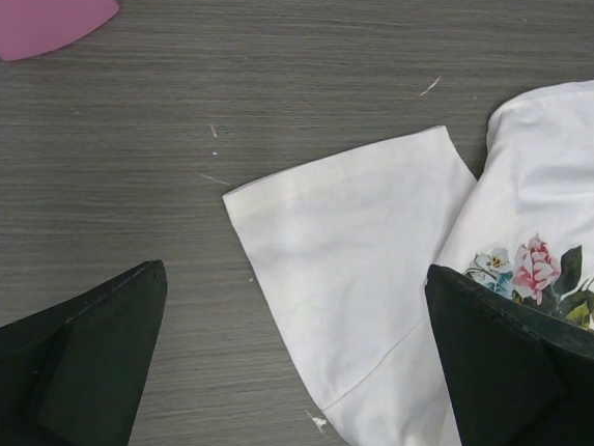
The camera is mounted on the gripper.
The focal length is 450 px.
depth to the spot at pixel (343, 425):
36 centimetres
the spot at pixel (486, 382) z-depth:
10 centimetres
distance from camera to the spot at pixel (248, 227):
35 centimetres
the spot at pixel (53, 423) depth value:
8 centimetres
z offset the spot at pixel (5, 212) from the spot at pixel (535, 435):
24 centimetres
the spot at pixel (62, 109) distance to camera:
33 centimetres
